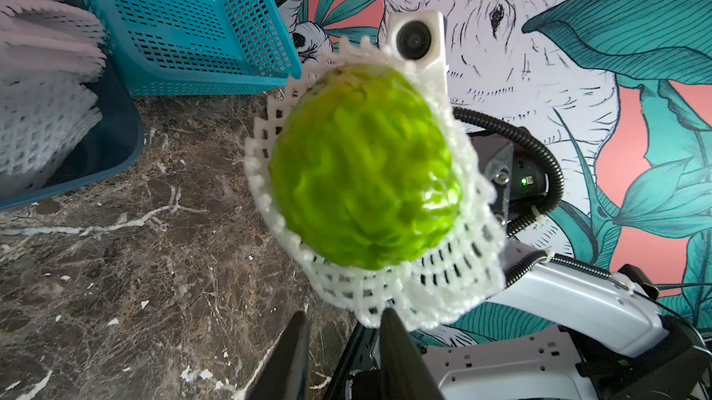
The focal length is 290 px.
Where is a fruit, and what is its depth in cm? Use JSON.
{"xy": [365, 184], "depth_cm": 8.6}
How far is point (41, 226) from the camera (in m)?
0.247
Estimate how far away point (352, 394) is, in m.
0.469
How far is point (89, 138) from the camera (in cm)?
29.1
